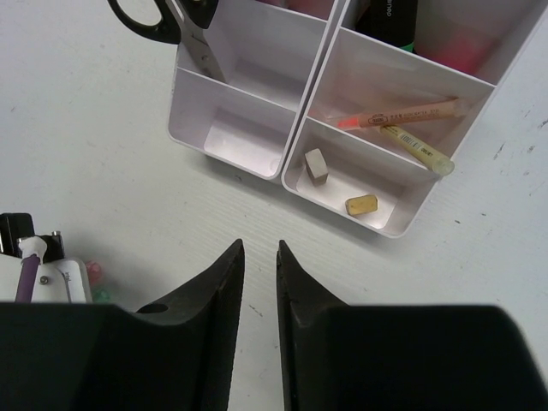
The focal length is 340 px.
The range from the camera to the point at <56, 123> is 35.1 centimeters.
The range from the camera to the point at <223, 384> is 8.3 centimeters.
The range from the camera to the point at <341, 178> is 30.0 centimeters.
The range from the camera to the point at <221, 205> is 32.1 centimeters.
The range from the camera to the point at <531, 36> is 16.8 centimeters.
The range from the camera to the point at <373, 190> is 29.5 centimeters.
